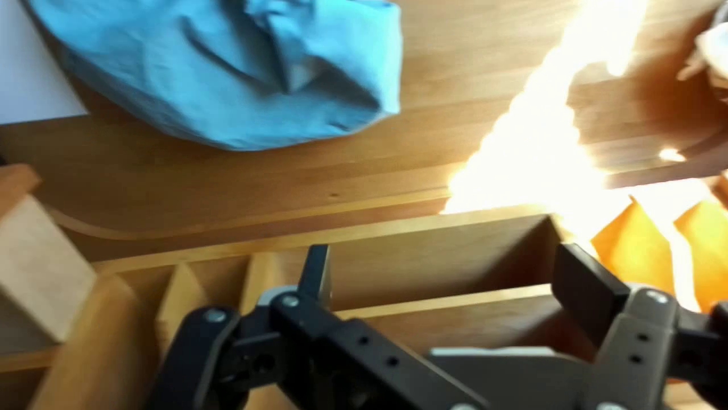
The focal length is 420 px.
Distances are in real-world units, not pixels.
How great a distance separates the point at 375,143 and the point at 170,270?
0.263 metres

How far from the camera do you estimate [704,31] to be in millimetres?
432

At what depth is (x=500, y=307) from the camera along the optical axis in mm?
320

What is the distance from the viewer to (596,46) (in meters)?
0.437

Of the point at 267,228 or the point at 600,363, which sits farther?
the point at 267,228

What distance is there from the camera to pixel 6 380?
13.38 inches

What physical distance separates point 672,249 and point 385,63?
0.281 m

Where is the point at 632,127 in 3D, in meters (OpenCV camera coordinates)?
(0.328, -0.100, 0.516)

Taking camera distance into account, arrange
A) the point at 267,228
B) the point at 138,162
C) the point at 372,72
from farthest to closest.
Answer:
the point at 267,228, the point at 138,162, the point at 372,72

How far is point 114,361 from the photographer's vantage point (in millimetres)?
373

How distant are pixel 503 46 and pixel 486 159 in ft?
0.488

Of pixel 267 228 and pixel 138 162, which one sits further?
pixel 267 228

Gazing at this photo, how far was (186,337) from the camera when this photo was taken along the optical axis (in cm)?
10.0

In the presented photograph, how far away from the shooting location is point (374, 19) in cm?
30.6

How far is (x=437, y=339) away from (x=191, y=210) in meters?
0.381

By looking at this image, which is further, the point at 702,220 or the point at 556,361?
the point at 702,220

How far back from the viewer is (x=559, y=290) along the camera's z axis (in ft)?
0.512

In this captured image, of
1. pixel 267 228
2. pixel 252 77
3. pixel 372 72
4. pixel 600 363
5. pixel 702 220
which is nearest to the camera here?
pixel 600 363

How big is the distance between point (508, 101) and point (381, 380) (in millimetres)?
456

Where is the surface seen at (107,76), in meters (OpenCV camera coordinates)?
(-0.205, -0.104, 0.329)

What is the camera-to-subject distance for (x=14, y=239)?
0.304m

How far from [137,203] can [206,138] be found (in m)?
0.234

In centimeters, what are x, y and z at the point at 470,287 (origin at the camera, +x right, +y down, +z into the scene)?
(10.9, 8.4, 44.2)
